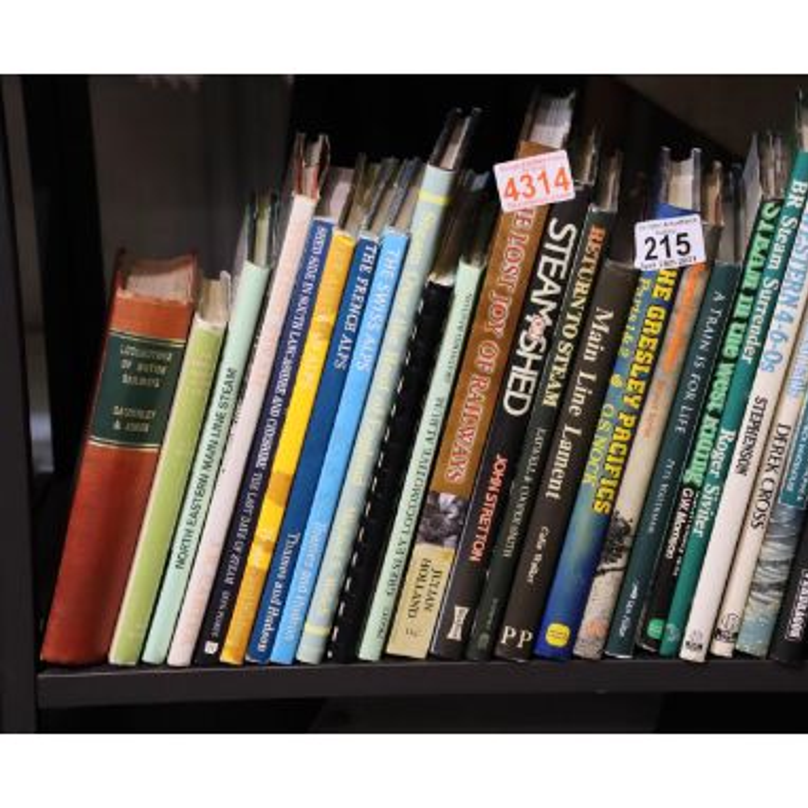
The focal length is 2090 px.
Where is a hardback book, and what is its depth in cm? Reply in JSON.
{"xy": [476, 394], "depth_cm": 104.0}
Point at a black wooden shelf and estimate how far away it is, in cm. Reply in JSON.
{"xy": [489, 682], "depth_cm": 108.1}
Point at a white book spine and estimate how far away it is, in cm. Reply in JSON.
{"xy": [758, 411], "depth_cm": 104.2}
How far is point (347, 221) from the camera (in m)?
1.03
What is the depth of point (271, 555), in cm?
106.1
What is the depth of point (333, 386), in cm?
103.7
